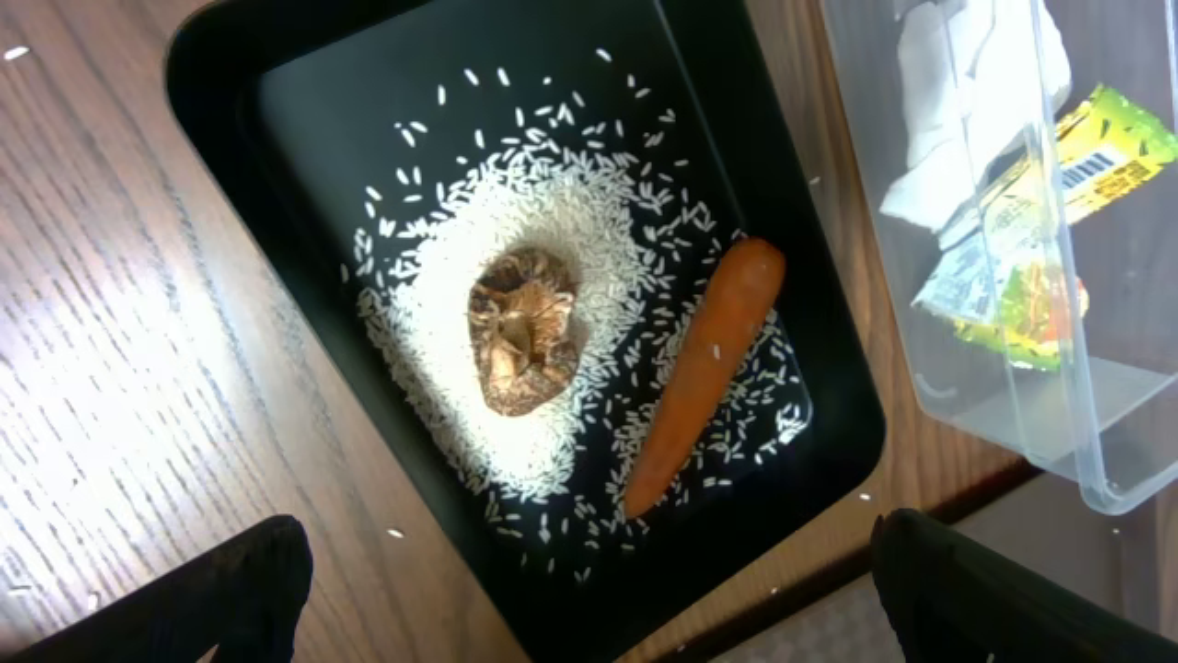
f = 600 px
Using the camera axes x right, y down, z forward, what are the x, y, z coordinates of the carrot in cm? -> (6.6, -2.4, 25.0)
